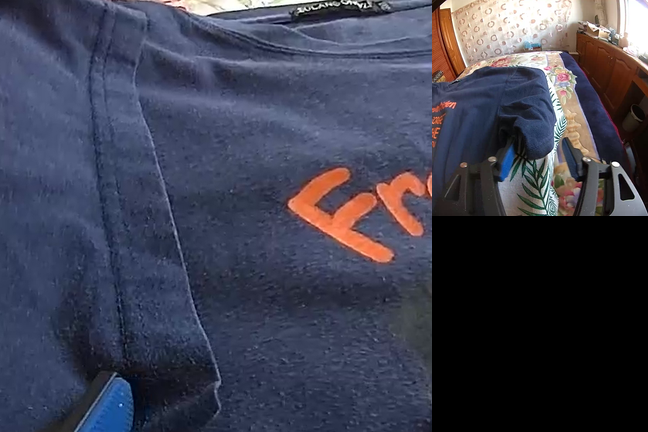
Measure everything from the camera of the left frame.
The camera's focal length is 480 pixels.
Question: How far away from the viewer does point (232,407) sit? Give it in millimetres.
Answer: Relative to the camera, point (232,407) sits at a depth of 113mm.

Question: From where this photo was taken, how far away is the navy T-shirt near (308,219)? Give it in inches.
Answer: The navy T-shirt near (308,219) appears at a camera distance of 5.9in.

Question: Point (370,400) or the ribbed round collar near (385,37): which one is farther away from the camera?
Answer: Measured from the camera, the farther of point (370,400) and the ribbed round collar near (385,37) is the ribbed round collar near (385,37).

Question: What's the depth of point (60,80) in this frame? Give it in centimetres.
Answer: From where the picture was taken, point (60,80) is about 17.2cm away.

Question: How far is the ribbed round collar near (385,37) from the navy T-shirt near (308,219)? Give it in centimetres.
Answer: The real-world distance between the ribbed round collar near (385,37) and the navy T-shirt near (308,219) is approximately 14.4cm.

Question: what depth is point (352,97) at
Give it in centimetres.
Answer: Point (352,97) appears at a camera distance of 19.3cm.

